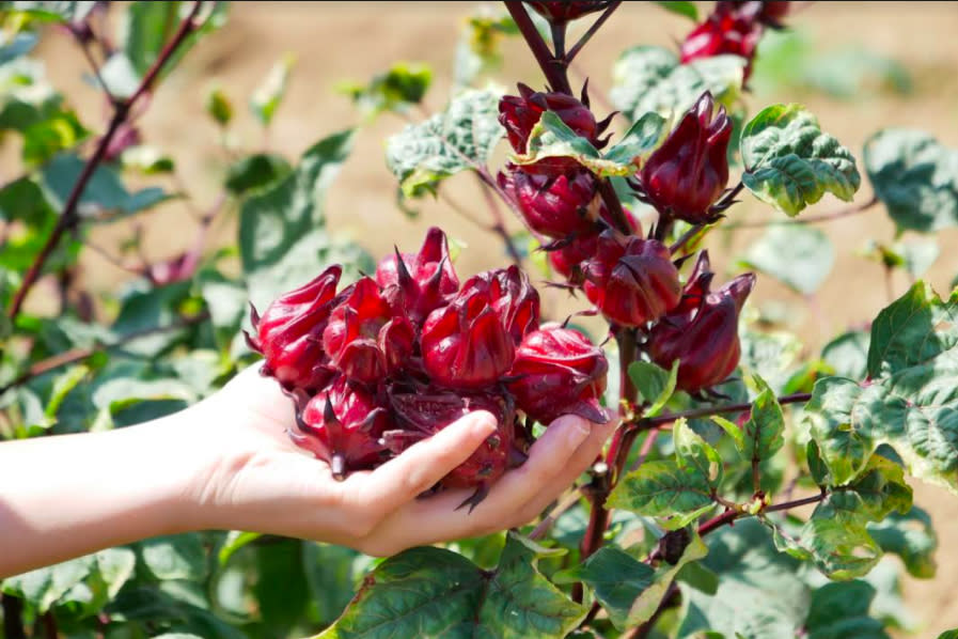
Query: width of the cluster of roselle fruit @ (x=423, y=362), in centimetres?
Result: roughly 12.5 centimetres
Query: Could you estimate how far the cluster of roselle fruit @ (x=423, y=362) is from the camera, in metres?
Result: roughly 0.590 metres
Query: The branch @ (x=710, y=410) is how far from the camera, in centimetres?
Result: roughly 62.6 centimetres
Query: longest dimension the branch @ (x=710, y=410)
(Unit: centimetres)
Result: roughly 6.9 centimetres
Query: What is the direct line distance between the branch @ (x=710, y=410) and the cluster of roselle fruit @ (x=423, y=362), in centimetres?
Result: roughly 11.3 centimetres
